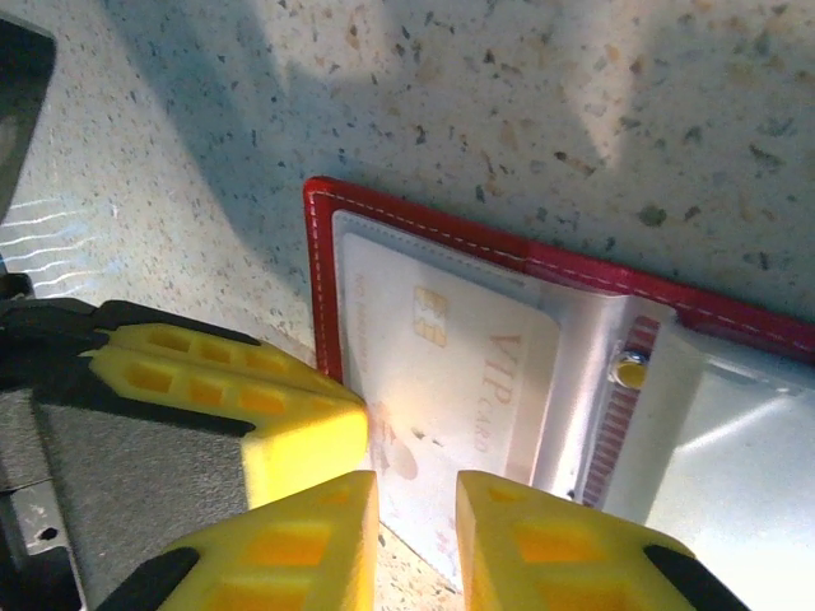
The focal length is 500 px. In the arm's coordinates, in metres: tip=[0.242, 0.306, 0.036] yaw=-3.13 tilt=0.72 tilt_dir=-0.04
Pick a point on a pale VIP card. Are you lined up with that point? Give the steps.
Pale VIP card: at (447, 371)
Spot straight below the gripper: (479, 441)
Gap right in the picture: about -0.008 m
Gap up in the picture: about 0.014 m
Picture right, in the arm's axes = (cos(yaw), sin(yaw)) = (cos(-3.13), sin(-3.13)) = (-1.000, -0.012)
Picture up, in the arm's axes = (-sin(yaw), cos(yaw)) = (0.012, -1.000)
Move = gap right * picture right + gap up * picture up = -0.008 * (-1.000, -0.012) + 0.014 * (0.012, -1.000) = (0.008, -0.014) m
Target = tip + move = (0.242, 0.306) + (0.008, -0.014) = (0.250, 0.292) m
Length of the move = sqrt(0.008^2 + (-0.014)^2) = 0.016 m
Lined up (within 0.02 m)? 0.016 < 0.02, so yes
